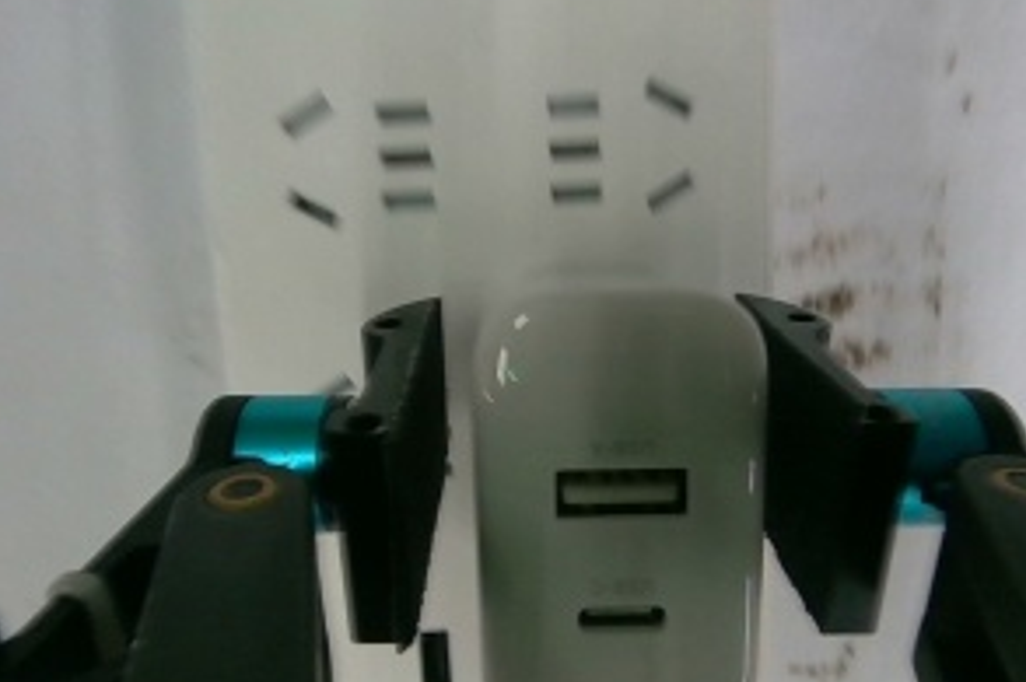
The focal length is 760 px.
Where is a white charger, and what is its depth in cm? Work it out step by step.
Position in the image: (621, 379)
Endpoints: (482, 518), (759, 524)
Span in the image = √((759 - 482)² + (524 - 518)²) = 277 px
Actual span ≈ 3.1 cm
Depth = focal length · actual span / span in the image = 760 · 3.1 / 277 = 8.5 cm
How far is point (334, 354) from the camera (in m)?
0.118
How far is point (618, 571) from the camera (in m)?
0.086
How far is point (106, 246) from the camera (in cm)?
14.2
